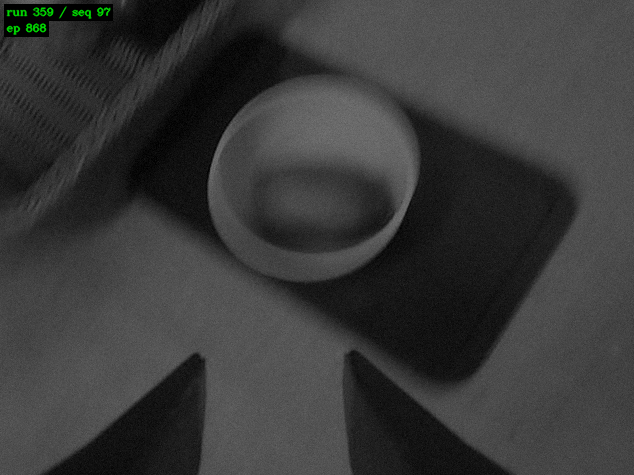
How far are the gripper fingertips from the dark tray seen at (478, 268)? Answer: about 27.8 centimetres
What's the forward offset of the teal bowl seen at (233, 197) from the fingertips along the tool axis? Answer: about 25.0 centimetres
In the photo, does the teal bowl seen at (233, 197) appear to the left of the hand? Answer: yes
